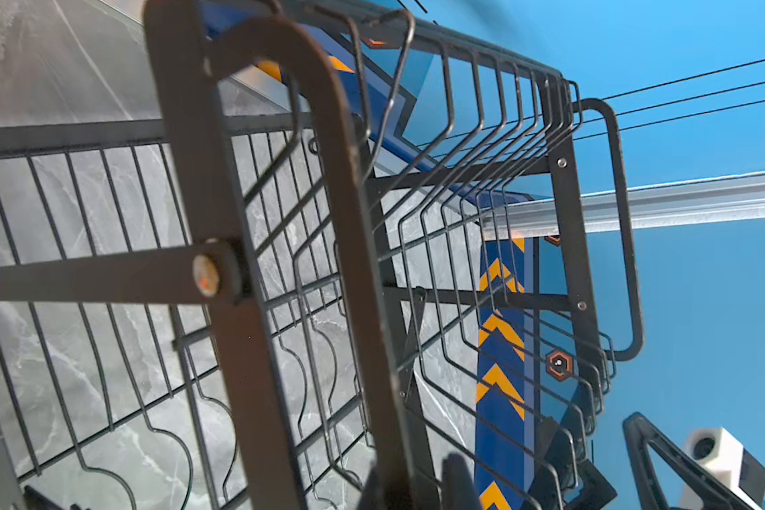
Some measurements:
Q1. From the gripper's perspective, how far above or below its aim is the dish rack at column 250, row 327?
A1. up by 32 mm

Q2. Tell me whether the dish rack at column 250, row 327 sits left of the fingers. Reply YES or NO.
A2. YES

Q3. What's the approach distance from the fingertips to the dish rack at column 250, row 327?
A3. 8 mm

